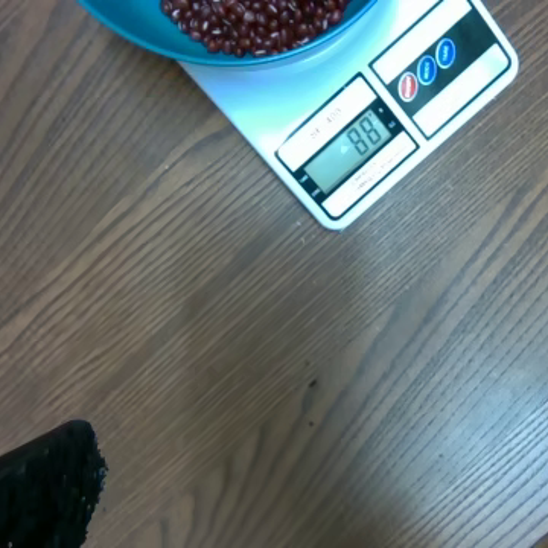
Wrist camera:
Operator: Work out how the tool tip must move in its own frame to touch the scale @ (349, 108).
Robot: right: 4 mm, then up: 33 mm, then forward: 226 mm
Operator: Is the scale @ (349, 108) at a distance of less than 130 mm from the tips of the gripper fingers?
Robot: no
